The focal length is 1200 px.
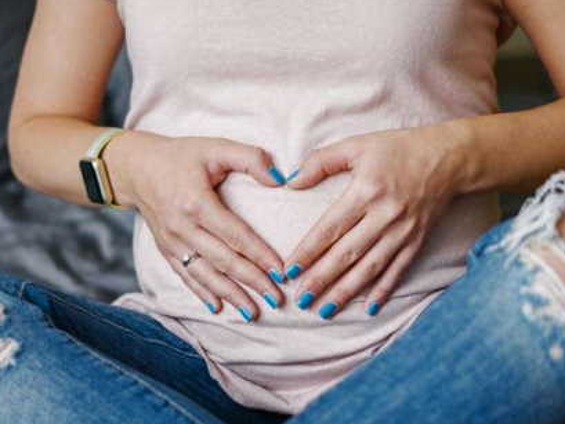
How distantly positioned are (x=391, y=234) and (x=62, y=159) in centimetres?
35

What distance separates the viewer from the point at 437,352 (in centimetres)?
78

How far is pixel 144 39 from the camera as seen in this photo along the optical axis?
107 centimetres

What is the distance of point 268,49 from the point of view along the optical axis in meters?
1.01

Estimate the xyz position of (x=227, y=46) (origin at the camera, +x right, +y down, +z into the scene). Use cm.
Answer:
(-5, -14, 102)

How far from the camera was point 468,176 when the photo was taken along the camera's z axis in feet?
3.13

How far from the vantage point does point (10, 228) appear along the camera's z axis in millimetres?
1667

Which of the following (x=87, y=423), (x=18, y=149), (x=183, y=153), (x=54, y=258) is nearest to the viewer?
(x=87, y=423)

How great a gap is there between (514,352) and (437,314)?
0.20 ft

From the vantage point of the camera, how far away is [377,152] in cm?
92

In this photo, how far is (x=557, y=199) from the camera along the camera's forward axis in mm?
833

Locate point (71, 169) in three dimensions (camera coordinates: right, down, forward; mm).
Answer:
(-196, -40, 1100)

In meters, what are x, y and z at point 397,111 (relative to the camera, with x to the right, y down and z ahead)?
(0.09, -0.08, 1.00)

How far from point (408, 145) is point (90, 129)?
0.34m

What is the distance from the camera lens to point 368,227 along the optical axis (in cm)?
91

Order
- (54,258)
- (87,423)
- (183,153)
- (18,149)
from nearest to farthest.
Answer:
(87,423) → (183,153) → (18,149) → (54,258)

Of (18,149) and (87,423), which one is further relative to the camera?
(18,149)

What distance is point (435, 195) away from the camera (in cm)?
93

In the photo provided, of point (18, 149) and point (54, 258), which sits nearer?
point (18, 149)

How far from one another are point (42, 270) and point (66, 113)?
397mm

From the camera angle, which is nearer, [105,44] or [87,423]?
[87,423]

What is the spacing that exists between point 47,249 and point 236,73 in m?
0.64

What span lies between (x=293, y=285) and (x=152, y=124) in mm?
238
